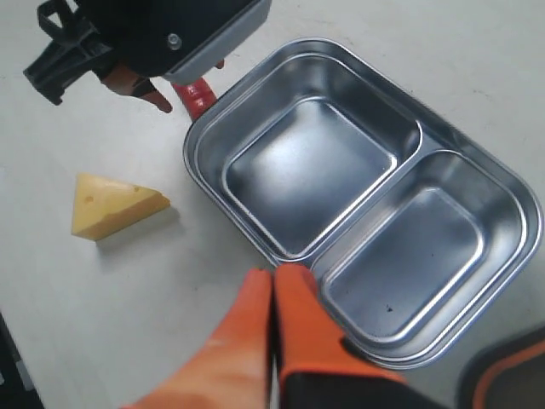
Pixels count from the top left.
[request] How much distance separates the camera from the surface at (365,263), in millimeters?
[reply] The depth is 319 mm.
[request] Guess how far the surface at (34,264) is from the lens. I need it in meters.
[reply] Roughly 0.357 m from the viewpoint.
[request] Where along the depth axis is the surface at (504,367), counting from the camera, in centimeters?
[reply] The depth is 27.2 cm.
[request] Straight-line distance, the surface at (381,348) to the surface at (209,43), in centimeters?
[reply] It comes to 22.9 cm.
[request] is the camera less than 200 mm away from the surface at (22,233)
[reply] No.
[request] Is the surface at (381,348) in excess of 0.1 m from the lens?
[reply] Yes.
